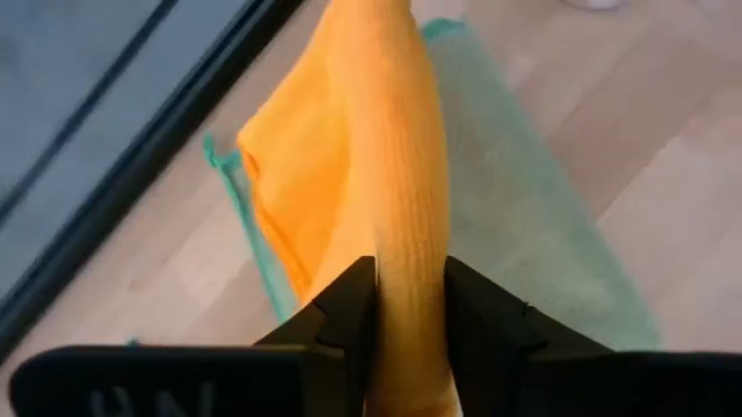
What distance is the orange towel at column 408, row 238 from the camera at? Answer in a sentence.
The estimated depth of the orange towel at column 408, row 238 from the camera is 94 millimeters.
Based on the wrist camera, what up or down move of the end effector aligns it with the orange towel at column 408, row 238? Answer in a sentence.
Looking through the wrist camera, the vertical separation between the gripper's forward line and the orange towel at column 408, row 238 is 17 millimeters up.
